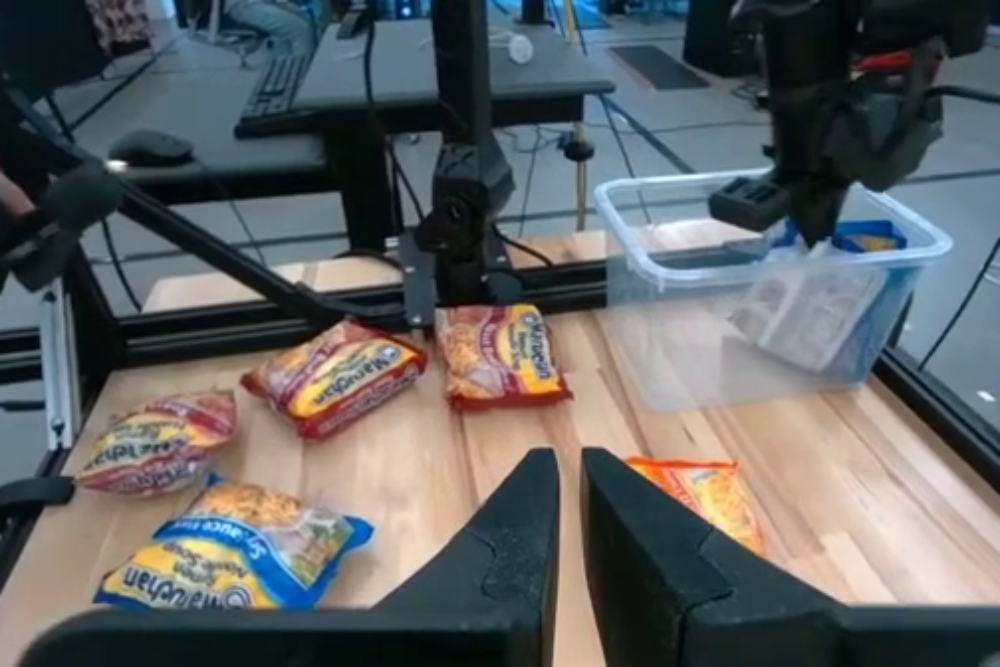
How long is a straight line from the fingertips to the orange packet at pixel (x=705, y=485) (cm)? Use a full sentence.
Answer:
Measured from the fingertips, the orange packet at pixel (x=705, y=485) is 37.8 cm away.
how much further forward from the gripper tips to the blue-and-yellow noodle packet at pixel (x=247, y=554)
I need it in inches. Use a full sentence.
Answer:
Along the gripper's pointing direction, the blue-and-yellow noodle packet at pixel (x=247, y=554) lies ahead of the fingertips by 9.6 in.
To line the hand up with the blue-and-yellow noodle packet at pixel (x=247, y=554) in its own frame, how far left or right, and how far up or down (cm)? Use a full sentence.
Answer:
In the end effector's frame, pointing the fingers straight at the blue-and-yellow noodle packet at pixel (x=247, y=554) calls for a shift of 18.0 cm left and 20.4 cm down.
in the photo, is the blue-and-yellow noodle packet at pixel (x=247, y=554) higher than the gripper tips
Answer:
No.
